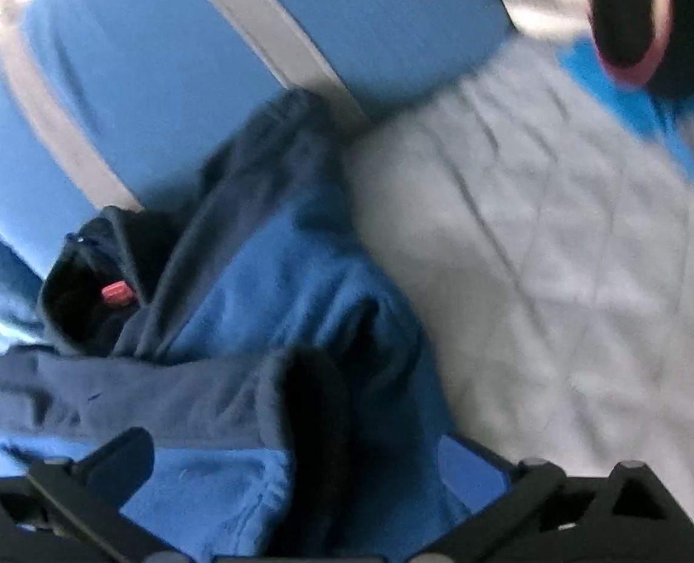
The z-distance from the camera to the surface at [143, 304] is 12.8 inches.
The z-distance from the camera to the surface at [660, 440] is 5.5 inches.
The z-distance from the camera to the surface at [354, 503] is 7.2 inches.
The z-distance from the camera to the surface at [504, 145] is 11.0 inches.
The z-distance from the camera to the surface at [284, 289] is 10.1 inches.
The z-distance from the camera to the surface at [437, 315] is 9.3 inches.
